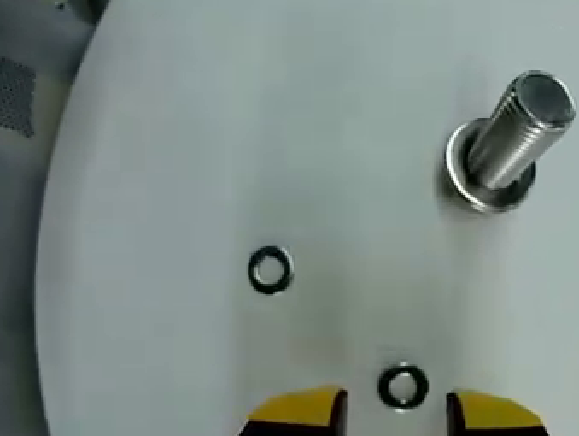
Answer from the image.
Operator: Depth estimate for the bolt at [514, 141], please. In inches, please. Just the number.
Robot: 3.2
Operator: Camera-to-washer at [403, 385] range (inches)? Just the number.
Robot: 4.8
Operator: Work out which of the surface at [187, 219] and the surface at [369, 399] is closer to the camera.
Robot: surface at [369, 399]
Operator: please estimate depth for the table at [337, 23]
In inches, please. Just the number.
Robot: 6.5
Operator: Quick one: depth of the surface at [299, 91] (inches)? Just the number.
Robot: 6.3
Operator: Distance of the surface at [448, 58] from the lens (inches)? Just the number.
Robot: 5.8
